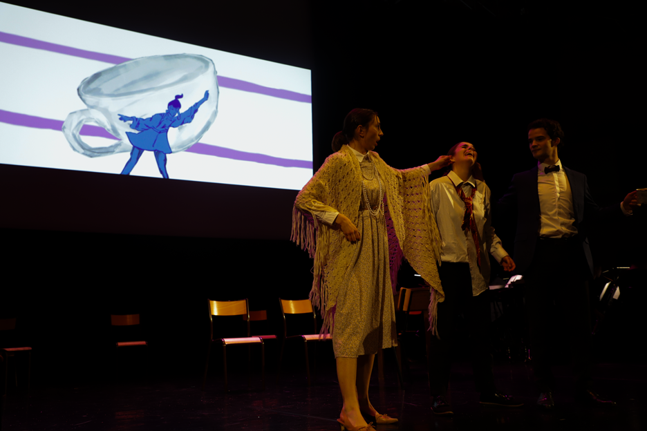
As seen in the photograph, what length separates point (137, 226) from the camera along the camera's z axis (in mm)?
5102

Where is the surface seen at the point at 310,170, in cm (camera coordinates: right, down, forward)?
(-15, -52, 589)

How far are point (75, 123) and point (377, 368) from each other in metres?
3.80

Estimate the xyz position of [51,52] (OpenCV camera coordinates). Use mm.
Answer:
(-2498, -1495, 4672)

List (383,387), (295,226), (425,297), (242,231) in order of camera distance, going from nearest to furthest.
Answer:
(295,226), (383,387), (425,297), (242,231)

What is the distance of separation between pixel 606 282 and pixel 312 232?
480cm

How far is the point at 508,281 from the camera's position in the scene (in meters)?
6.05

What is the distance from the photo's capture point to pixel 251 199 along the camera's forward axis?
561 centimetres

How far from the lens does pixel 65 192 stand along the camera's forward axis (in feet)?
15.7

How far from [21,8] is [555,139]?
4.66m

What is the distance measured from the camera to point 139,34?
520cm

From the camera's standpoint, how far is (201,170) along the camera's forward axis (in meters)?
5.25

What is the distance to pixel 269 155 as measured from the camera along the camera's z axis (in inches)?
220

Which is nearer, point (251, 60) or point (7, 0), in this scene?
point (7, 0)

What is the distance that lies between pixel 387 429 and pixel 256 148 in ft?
12.8

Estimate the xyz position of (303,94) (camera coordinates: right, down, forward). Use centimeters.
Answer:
(-24, -143, 600)

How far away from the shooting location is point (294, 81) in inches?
236

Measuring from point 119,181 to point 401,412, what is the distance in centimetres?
362

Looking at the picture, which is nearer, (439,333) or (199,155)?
(439,333)

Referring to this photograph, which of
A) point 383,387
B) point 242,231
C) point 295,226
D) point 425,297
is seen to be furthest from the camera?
point 242,231

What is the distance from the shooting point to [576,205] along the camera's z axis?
263 cm

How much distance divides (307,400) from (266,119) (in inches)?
130
